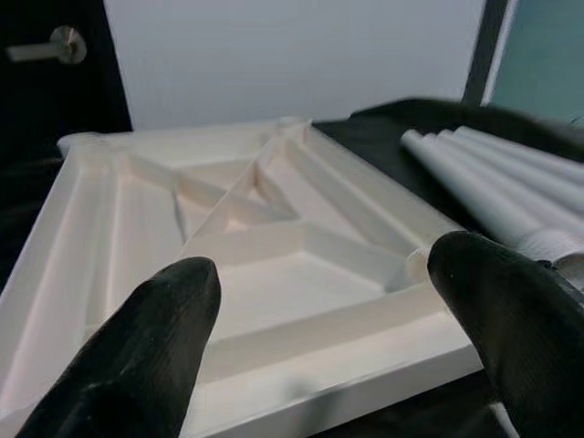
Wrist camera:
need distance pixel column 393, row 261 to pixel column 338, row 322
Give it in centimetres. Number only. 8.1
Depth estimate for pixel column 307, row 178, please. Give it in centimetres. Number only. 42.6
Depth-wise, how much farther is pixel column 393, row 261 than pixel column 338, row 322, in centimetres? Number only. 6.4
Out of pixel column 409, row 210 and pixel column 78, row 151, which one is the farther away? pixel column 78, row 151
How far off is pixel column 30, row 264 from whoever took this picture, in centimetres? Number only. 23.7
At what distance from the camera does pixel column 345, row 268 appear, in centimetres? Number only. 27.2
